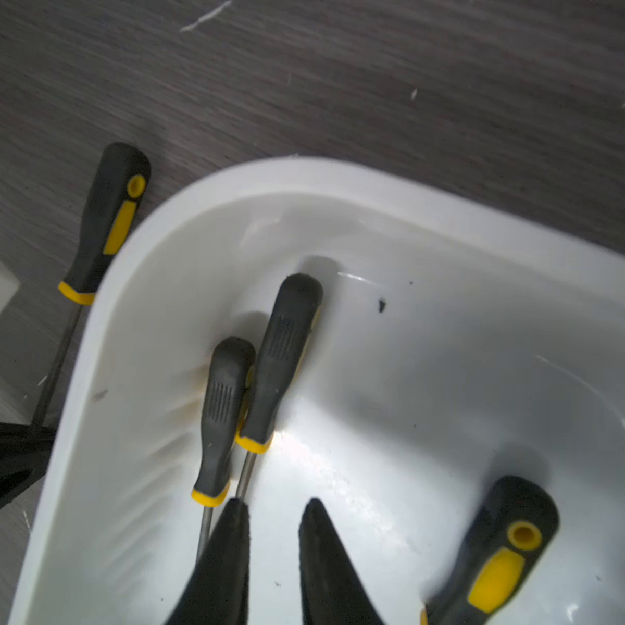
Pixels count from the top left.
What's the left-right and up-down distance between where the gripper is pointing and the white tub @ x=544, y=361? Round it. Reply in plain English.
Adjust 8 cm to the right and 3 cm up.
